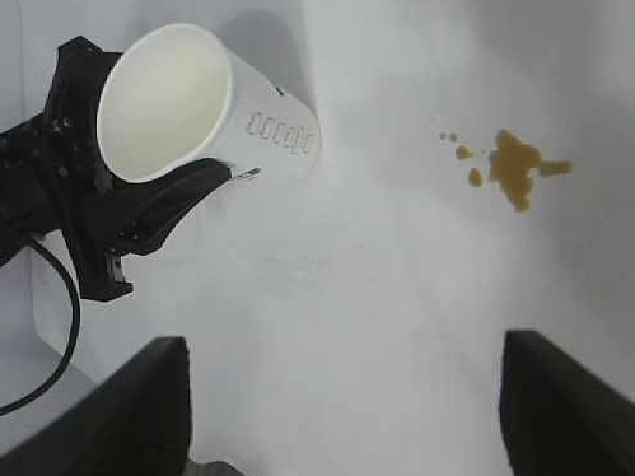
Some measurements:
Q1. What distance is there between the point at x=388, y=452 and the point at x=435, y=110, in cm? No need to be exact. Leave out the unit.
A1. 20

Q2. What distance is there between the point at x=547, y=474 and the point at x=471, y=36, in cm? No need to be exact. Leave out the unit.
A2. 26

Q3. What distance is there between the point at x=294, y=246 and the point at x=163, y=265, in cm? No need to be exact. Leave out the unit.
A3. 16

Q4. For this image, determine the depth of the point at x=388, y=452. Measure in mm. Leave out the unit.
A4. 380

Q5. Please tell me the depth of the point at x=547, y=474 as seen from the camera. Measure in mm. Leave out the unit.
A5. 101

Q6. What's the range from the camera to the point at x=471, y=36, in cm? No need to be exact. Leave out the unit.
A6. 32

